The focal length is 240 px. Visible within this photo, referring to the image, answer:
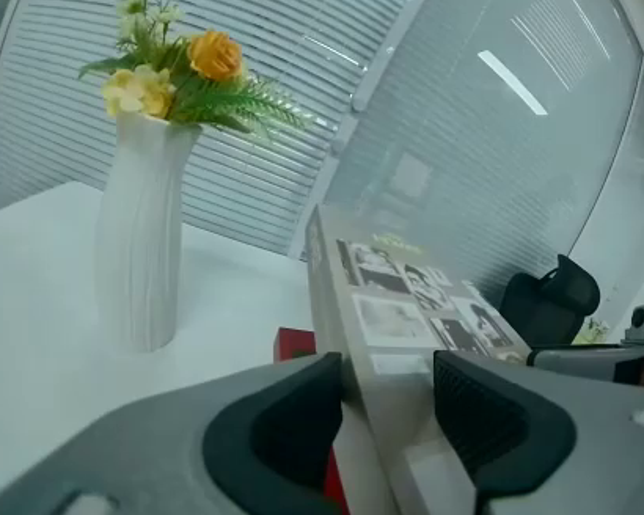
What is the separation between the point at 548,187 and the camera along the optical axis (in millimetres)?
550

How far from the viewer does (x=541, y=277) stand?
0.728m

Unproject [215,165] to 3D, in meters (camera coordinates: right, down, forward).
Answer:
(-0.231, -0.189, 0.484)

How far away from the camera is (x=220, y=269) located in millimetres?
434

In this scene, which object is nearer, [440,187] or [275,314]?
[275,314]

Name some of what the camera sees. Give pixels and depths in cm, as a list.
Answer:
- red book [294,346]: 29.0 cm

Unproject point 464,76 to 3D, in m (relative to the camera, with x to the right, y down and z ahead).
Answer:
(0.323, -0.448, 0.411)

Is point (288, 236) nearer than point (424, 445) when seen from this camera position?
No

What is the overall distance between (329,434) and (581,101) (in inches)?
43.61

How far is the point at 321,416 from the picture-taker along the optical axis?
80 mm

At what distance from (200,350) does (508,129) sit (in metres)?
0.826

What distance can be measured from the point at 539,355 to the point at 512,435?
12.3 centimetres

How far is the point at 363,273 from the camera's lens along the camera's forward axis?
13.5cm

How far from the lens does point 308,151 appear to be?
48.6cm

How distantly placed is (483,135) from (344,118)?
0.379 m

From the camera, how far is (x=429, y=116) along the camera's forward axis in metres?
0.463

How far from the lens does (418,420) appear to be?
83mm

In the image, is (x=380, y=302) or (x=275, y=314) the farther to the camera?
(x=275, y=314)
